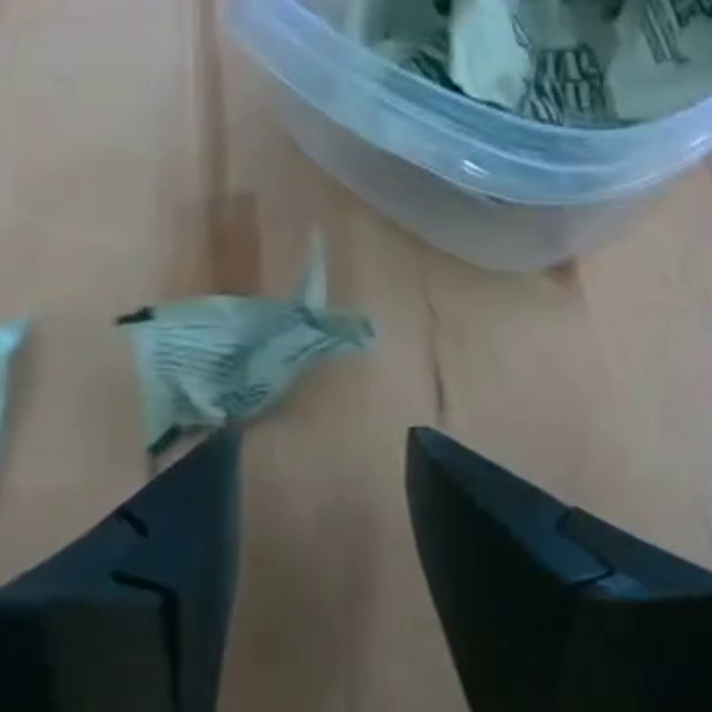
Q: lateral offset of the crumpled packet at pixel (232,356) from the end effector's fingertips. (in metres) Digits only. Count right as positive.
-0.018

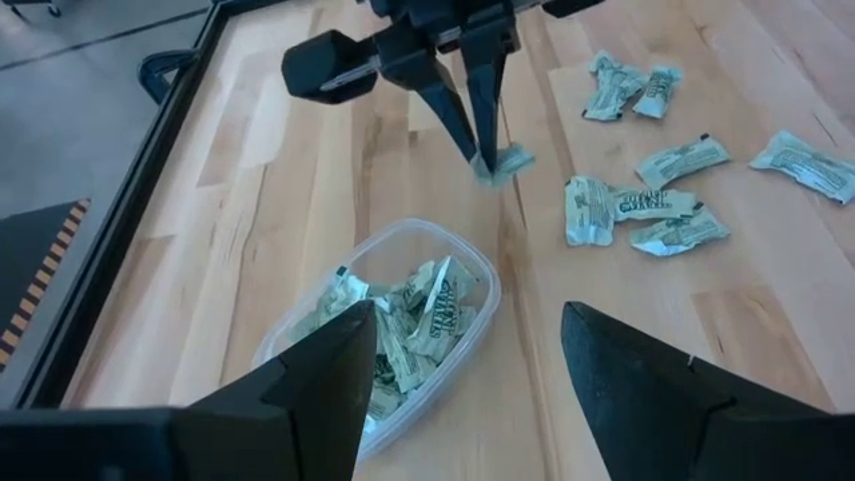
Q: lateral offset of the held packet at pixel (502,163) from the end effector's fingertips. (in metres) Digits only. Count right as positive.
0.031

